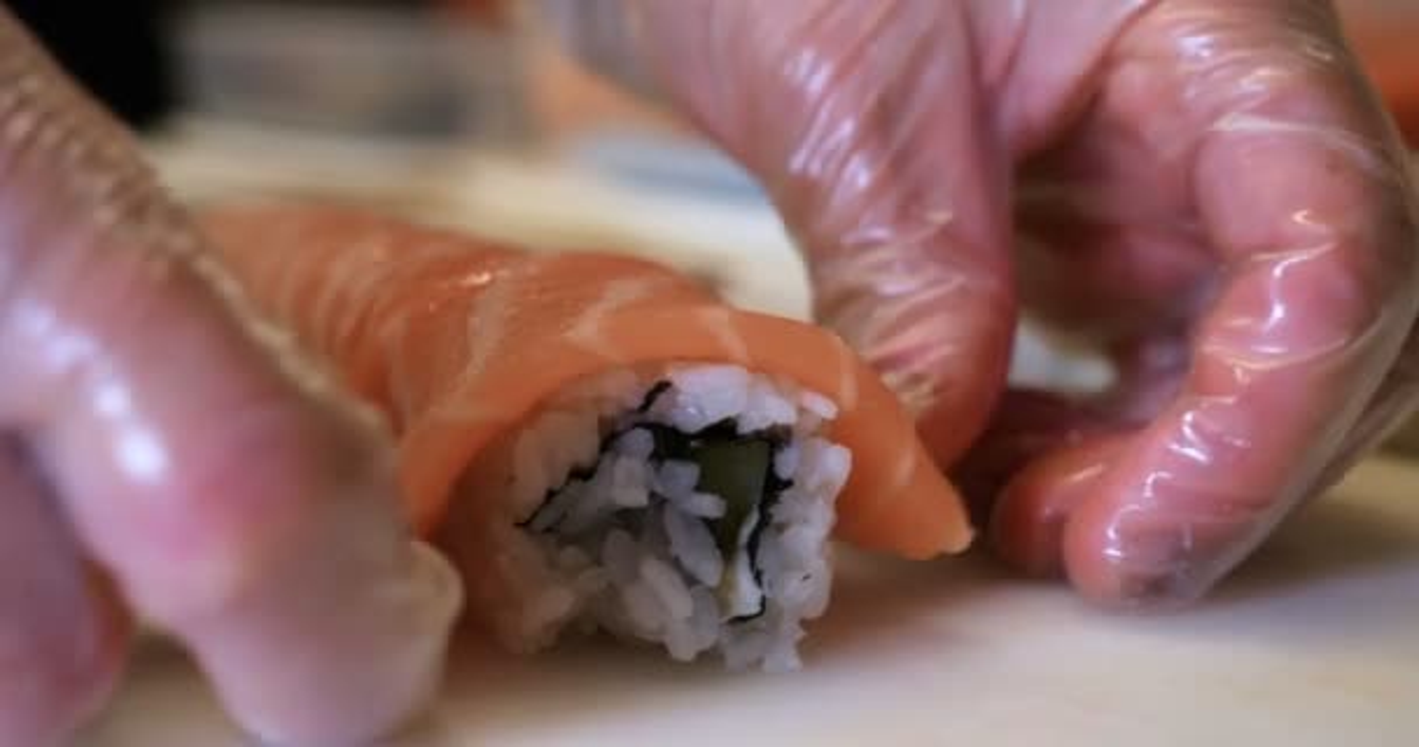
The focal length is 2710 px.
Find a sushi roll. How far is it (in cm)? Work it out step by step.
Location: (605, 430)
Edge pixels: (206, 227), (955, 549)
Apparent span = √((955 - 206)² + (549 - 227)²) = 815 px
Actual span ≈ 9.0 cm
Depth = focal length · actual span / apparent span = 2710 · 9.0 / 815 = 29.9 cm
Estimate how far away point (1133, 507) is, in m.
0.31
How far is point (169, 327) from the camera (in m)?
0.25
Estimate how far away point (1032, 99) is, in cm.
34.9
